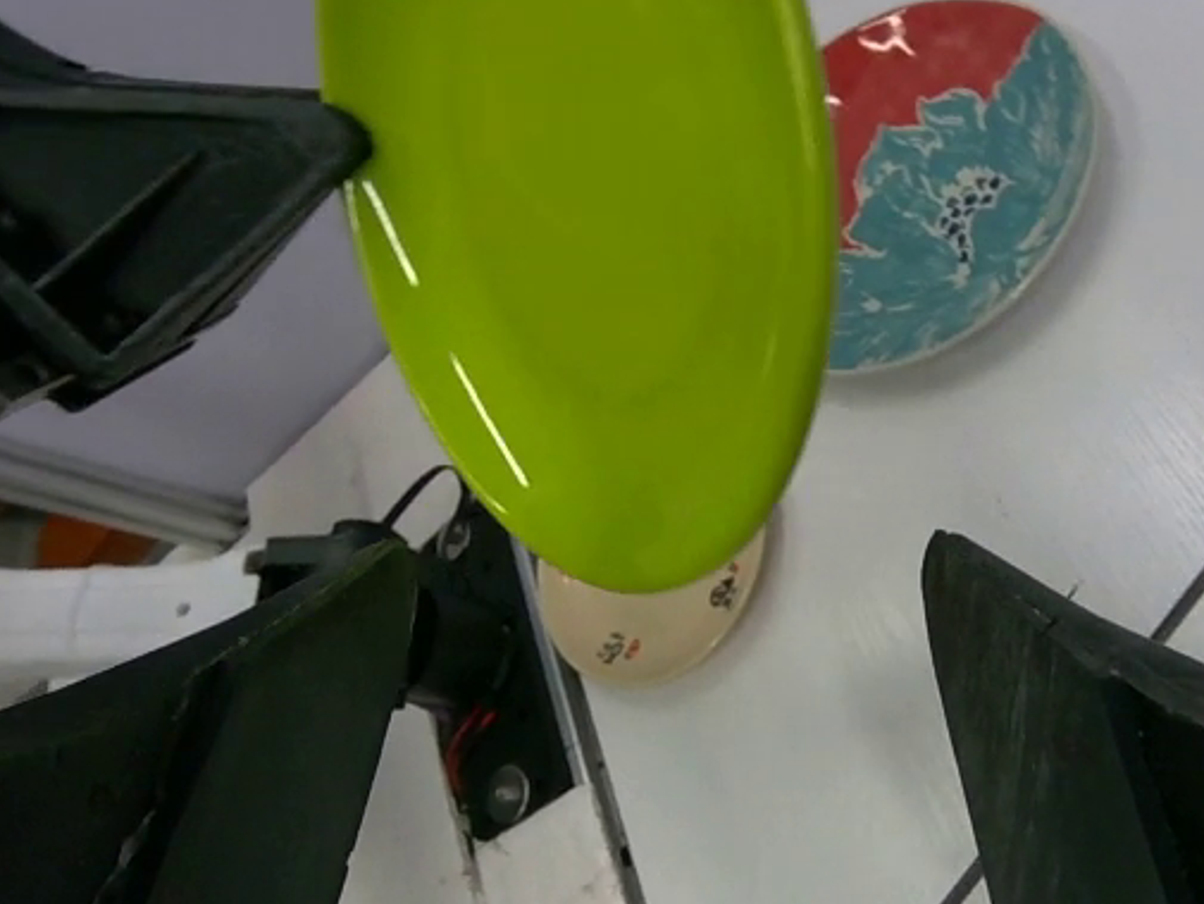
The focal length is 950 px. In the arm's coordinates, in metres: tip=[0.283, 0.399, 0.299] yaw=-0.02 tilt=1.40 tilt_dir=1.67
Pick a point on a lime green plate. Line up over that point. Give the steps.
Lime green plate: pixel (566, 39)
Going straight down, the gripper lands at: (708, 574)
Offset right in the picture ≈ 0.001 m
Offset up in the picture ≈ 0.085 m
Picture right, in the arm's axes = (cos(yaw), sin(yaw)) = (cos(-0.02), sin(-0.02)) = (1.000, -0.020)
Picture up, in the arm's axes = (-sin(yaw), cos(yaw)) = (0.020, 1.000)
Move = offset right × picture right + offset up × picture up = 0.001 × (1.000, -0.020) + 0.085 × (0.020, 1.000) = (0.003, 0.085) m
New position = tip + move = (0.283, 0.399) + (0.003, 0.085) = (0.286, 0.484) m
Length of the move = √(0.003² + 0.085²) = 0.085 m
Already lined up (within 0.02 m)? 0.085 ≥ 0.02, so no
